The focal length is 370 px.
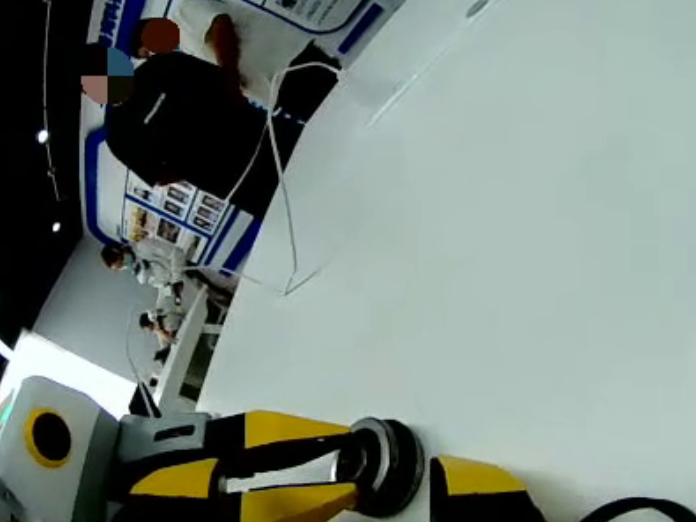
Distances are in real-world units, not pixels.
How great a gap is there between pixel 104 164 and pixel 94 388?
2247 millimetres

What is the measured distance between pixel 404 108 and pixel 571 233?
0.295 meters

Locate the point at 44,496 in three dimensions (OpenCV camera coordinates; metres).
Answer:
(-0.127, 0.097, 0.093)

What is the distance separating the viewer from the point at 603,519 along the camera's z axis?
0.202 ft

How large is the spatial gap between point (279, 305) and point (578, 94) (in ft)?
1.217

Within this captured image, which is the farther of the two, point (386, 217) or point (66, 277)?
point (66, 277)

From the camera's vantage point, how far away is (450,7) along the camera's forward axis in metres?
0.412

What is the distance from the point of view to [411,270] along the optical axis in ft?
0.702

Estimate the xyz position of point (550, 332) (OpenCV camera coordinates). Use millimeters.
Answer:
(70, 23, 113)

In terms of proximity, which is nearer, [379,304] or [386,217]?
[379,304]

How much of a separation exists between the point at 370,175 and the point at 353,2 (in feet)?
6.190

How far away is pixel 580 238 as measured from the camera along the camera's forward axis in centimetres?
11.8

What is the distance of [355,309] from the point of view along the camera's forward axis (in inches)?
10.04

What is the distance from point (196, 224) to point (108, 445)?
11.500ft

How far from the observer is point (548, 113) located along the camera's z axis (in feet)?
0.532

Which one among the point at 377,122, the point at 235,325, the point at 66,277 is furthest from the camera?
the point at 66,277

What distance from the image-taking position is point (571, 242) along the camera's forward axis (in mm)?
121

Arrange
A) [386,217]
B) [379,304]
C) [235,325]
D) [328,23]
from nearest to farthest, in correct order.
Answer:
1. [379,304]
2. [386,217]
3. [235,325]
4. [328,23]

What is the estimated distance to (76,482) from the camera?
10.9 centimetres

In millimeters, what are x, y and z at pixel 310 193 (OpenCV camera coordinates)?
(-57, -106, 576)

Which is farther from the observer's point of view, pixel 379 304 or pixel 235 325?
pixel 235 325

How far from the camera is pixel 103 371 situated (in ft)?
10.352

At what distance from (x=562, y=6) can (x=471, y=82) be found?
10.1 centimetres
